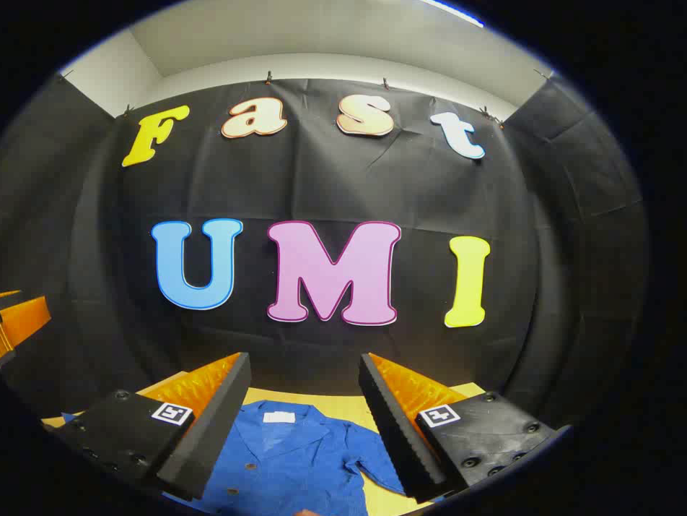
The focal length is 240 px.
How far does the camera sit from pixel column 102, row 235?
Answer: Pixel column 102, row 235 sits about 49.0 cm away.
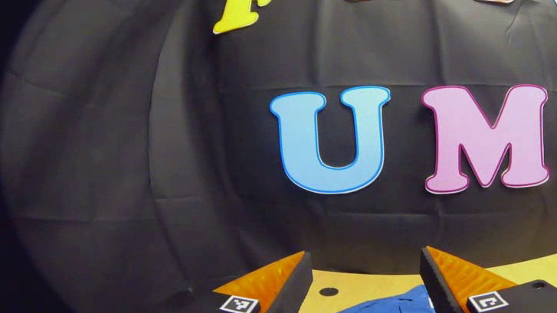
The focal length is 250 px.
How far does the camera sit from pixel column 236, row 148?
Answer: Pixel column 236, row 148 sits about 79.7 cm away.
